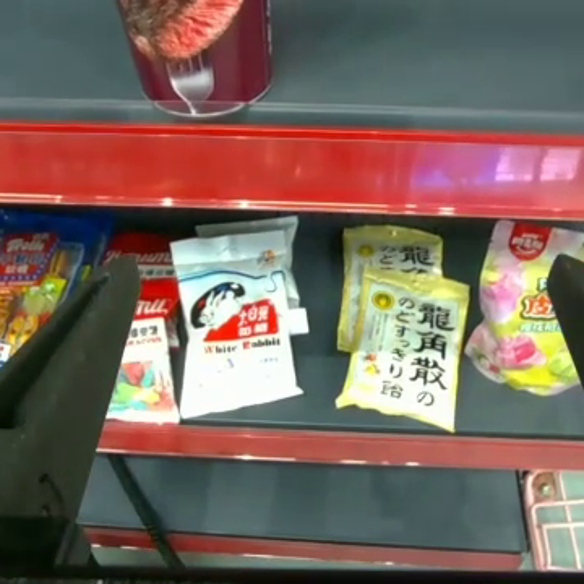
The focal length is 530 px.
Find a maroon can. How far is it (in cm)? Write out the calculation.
Position in the image: (198, 39)
Edges: (133, 58), (270, 58)
Size in the image = 270 − 133 = 137 px
True size ≈ 6.1 cm
Depth = focal length × true size / size in the image = 530 × 6.1 / 137 = 23.6 cm
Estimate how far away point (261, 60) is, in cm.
24.4
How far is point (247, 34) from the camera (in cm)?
22.5
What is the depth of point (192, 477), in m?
0.955
